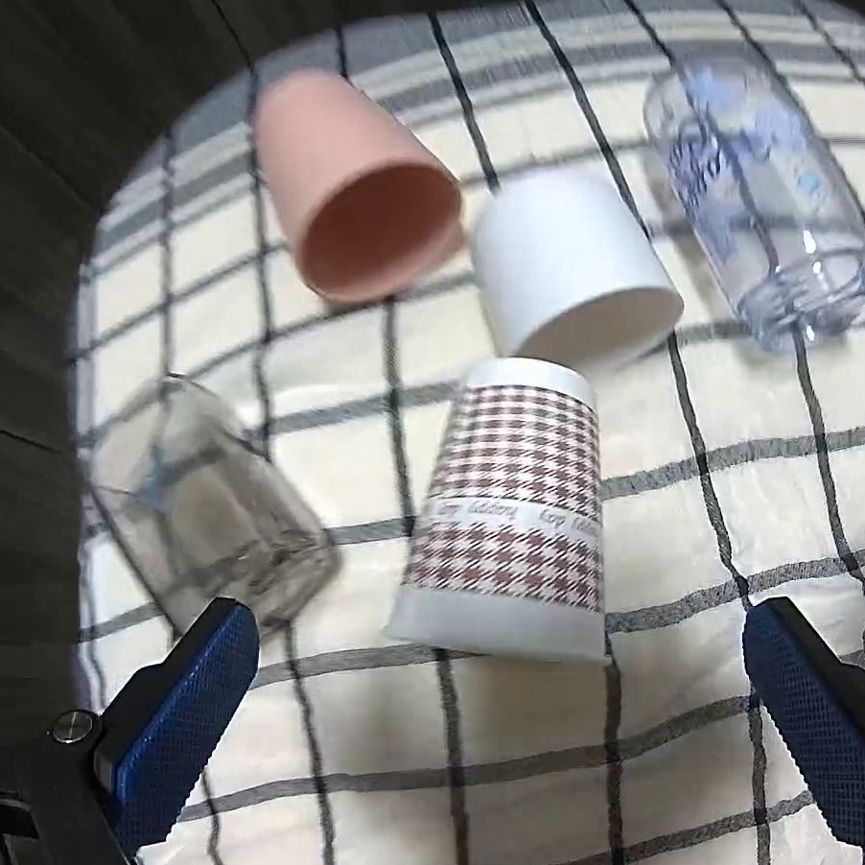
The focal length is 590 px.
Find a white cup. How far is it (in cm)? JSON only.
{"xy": [573, 280], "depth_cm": 17.9}
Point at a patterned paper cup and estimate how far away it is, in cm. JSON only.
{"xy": [504, 571], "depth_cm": 15.8}
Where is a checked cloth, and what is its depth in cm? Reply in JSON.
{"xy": [413, 839], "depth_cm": 19.5}
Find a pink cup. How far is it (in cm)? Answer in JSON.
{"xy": [365, 207], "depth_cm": 24.1}
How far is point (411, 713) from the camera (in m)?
0.210
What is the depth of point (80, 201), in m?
0.749
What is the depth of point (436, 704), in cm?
21.1
